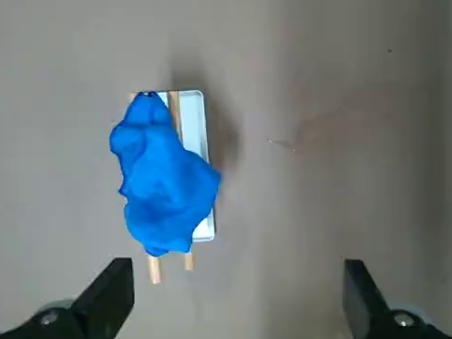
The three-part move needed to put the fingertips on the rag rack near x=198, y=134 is four inches to the left, one inch up and sixteen inches forward.
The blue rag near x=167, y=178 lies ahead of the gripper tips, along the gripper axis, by ten inches.
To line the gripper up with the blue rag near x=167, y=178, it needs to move four inches to the left.
